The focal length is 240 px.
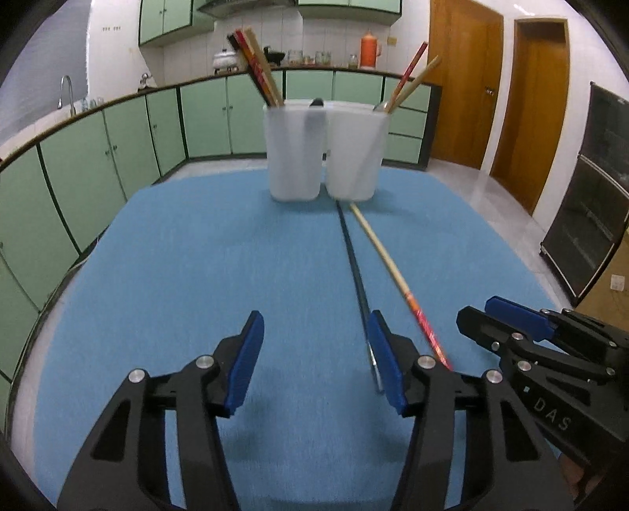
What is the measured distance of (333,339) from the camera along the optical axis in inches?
6.50

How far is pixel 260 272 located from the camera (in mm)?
211

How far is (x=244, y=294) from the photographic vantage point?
0.193 meters

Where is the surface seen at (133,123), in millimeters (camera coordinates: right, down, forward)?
(-1230, -903, 1084)

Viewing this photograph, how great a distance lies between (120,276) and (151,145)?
5.781 ft

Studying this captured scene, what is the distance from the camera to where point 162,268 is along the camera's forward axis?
0.210 meters

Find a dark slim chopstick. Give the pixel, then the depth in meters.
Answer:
[354, 263], 0.220 meters

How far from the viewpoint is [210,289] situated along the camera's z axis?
7.68 inches

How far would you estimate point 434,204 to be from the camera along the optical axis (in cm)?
32.4

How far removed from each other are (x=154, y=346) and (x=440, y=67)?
9.108ft

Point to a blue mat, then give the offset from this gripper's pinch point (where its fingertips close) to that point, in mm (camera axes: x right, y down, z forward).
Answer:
(189, 275), offset (-119, -18, 74)

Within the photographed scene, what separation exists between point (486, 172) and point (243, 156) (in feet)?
8.736

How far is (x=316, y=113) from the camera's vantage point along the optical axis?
229 millimetres

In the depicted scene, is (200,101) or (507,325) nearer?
(507,325)

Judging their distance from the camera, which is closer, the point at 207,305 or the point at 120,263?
the point at 207,305

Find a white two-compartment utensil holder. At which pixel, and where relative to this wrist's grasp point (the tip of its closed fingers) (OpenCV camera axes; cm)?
[354, 152], offset (4.7, -16.2, 14.0)

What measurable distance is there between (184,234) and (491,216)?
5.982 feet

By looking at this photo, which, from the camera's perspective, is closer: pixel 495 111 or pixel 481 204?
pixel 481 204

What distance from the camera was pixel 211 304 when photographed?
0.183 metres

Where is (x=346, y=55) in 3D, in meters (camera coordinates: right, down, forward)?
(0.290, -1.890, 1.658)
